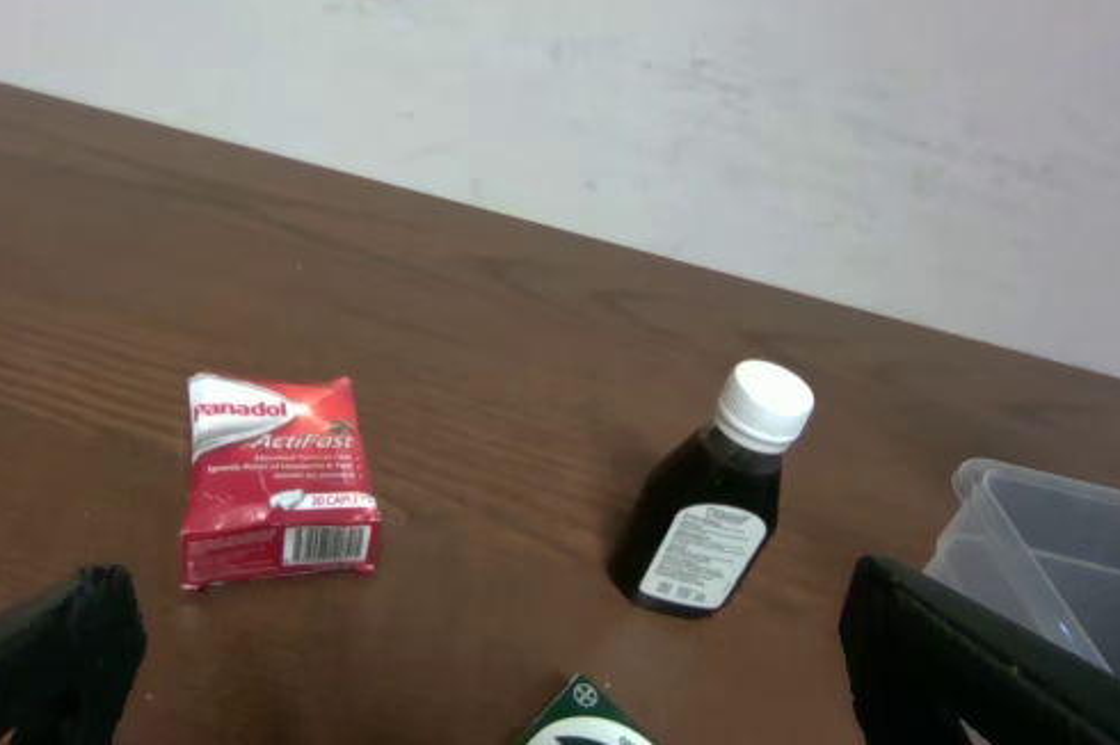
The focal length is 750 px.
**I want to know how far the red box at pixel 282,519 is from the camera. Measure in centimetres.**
Approx. 26.5 cm.

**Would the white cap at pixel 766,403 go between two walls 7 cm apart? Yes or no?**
Yes.

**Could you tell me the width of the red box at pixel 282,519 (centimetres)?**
Approx. 6.4 cm.

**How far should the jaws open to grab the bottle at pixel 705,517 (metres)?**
Approx. 0.046 m.

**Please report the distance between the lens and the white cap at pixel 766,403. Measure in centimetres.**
Approx. 25.5 cm.

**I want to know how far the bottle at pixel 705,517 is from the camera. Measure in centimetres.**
Approx. 27.7 cm.

